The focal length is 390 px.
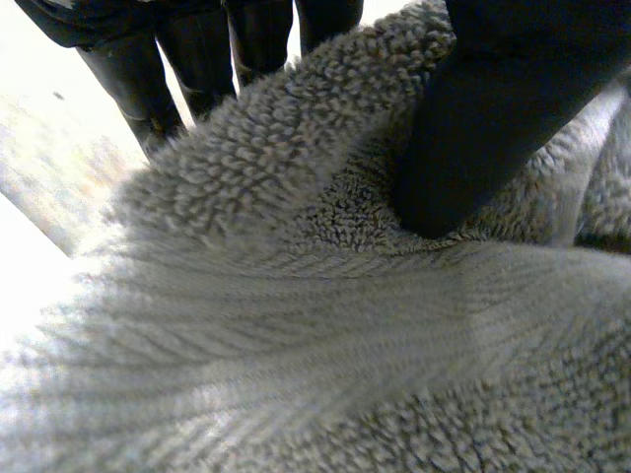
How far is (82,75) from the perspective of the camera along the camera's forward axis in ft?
1.467

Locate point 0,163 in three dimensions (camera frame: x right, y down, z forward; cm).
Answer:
(-36.1, -8.8, 43.8)

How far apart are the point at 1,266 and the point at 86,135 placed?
0.569ft

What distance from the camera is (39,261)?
1.341 feet

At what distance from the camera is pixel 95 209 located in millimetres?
454

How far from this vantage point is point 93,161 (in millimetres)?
452

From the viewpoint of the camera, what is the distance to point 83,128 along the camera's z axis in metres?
0.449

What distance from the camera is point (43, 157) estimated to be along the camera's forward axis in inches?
17.49

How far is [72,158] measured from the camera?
44.8 centimetres

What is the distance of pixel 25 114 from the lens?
440 mm

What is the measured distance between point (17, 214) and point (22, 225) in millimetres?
16

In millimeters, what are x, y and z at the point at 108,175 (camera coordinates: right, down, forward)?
(-245, -76, 454)

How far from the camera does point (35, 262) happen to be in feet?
1.325

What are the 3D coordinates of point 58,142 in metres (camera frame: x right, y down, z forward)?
(-0.300, -0.113, 0.446)
